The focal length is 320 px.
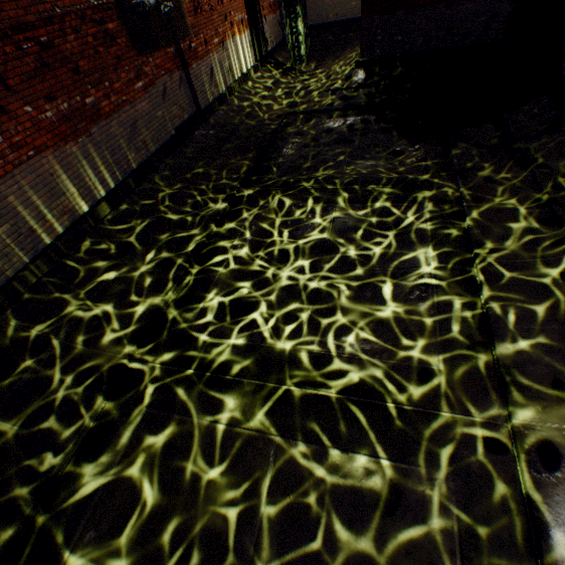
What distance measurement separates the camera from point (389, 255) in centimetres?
588

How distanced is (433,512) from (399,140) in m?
8.75

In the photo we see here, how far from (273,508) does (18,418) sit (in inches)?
141

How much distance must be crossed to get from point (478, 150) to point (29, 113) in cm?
907

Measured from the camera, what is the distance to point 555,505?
293cm

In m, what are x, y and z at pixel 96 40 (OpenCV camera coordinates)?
(-3.88, -5.05, 6.57)

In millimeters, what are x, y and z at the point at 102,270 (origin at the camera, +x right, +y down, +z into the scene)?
(-3386, -231, 6041)

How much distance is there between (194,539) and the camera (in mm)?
3454

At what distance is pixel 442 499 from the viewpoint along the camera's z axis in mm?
3262

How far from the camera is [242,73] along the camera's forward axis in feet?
43.0

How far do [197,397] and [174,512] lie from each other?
1.24 m

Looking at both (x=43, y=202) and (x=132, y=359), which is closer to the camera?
(x=132, y=359)

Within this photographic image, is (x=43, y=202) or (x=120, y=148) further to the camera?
(x=120, y=148)

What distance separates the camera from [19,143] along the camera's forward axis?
212 inches

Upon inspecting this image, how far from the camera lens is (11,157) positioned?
5.28 metres

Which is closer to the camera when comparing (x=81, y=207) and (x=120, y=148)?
(x=81, y=207)

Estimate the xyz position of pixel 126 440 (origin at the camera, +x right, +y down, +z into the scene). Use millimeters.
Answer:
(-2002, 2020, 4183)

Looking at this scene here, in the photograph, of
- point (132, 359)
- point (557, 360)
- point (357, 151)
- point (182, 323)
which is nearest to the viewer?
point (557, 360)

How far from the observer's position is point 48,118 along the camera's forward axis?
5798 millimetres

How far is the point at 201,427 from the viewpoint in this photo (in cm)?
417

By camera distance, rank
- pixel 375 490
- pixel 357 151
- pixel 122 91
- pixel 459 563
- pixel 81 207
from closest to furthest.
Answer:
pixel 459 563
pixel 375 490
pixel 81 207
pixel 122 91
pixel 357 151

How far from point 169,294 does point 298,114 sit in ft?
28.6

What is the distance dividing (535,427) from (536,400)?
0.31m
